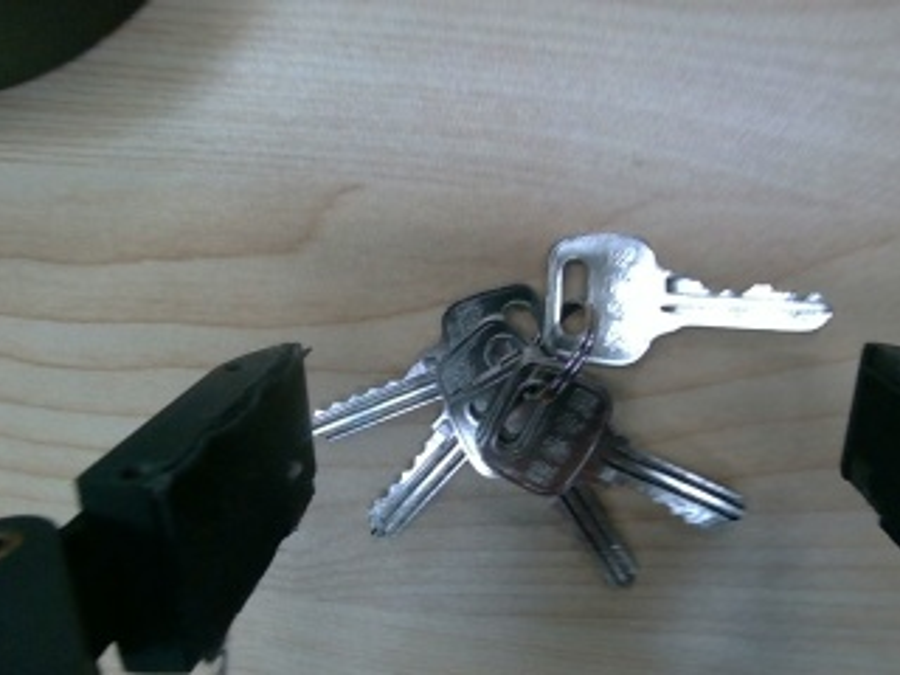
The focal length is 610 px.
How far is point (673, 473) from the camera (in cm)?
11.8
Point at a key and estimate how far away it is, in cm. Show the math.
Location: (651, 302)
Edges: (547, 299), (822, 299)
Apparent size = 822 − 547 = 275 px
Physical size ≈ 5.1 cm
Distance from the camera = focal length × physical size / apparent size = 610 × 5.1 / 275 = 11.3 cm
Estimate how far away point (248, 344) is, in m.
0.12
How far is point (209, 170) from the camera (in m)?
0.12
